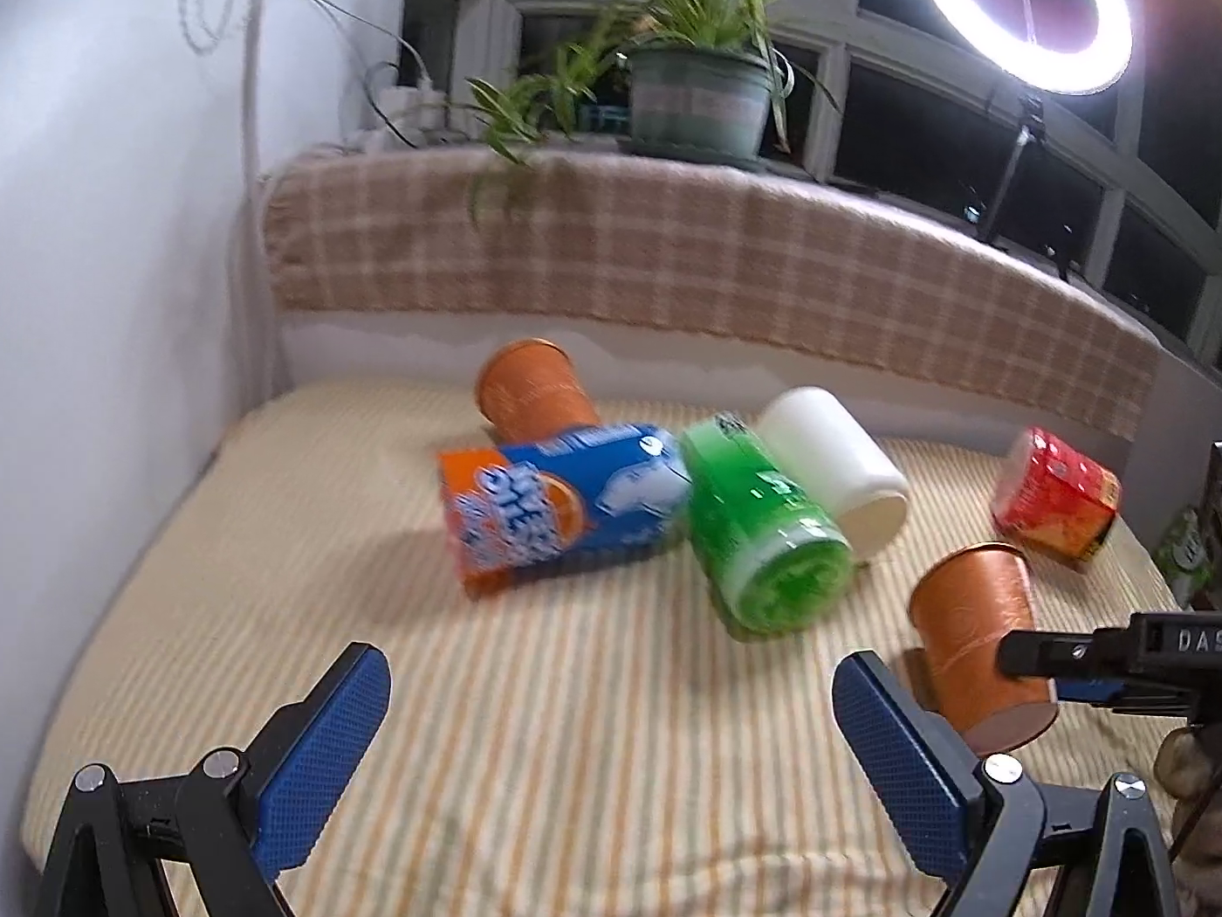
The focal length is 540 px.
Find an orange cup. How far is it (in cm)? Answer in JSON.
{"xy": [531, 389], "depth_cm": 31.9}
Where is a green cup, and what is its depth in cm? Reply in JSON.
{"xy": [762, 529], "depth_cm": 23.2}
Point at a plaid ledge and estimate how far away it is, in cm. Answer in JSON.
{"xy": [692, 263], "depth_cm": 37.5}
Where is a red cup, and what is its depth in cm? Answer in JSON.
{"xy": [1054, 494], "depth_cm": 29.0}
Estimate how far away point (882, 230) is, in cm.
33.9
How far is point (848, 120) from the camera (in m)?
0.840
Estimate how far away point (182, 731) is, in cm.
16.9
